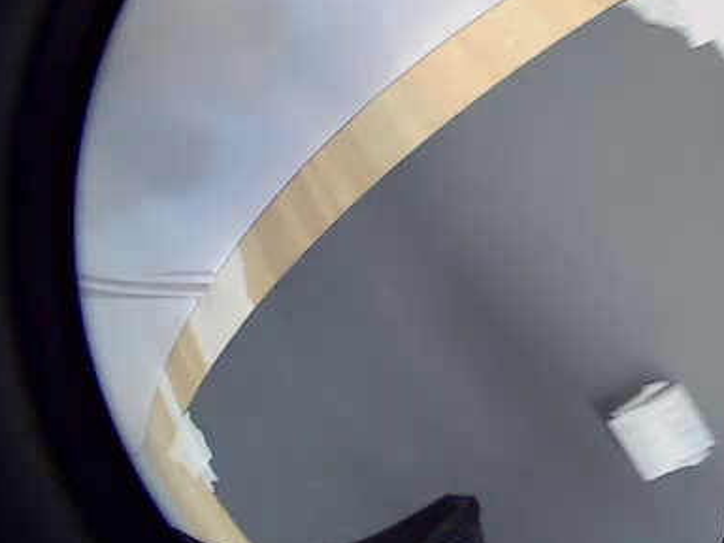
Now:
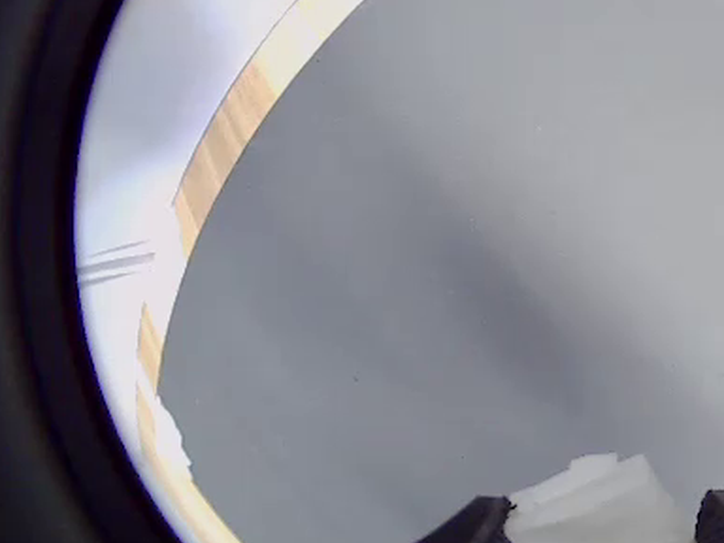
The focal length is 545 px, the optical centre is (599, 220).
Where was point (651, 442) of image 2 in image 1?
[695, 497]
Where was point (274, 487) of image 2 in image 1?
[327, 518]
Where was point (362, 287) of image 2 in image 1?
[465, 363]
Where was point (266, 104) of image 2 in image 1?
[368, 180]
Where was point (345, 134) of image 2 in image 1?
[458, 229]
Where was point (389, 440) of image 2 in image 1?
[469, 488]
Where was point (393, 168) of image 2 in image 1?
[504, 267]
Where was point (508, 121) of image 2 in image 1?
[610, 241]
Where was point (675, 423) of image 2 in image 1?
[716, 483]
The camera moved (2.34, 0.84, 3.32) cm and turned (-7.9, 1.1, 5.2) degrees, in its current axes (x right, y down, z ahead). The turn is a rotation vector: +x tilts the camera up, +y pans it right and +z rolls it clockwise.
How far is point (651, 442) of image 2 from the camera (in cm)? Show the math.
In image 1: (695, 497)
Lens distortion: too large to triangulate
Depth ≈ 13.8 cm
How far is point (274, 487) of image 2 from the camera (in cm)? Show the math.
In image 1: (327, 518)
Lens distortion: too large to triangulate
Depth ≈ 13.9 cm
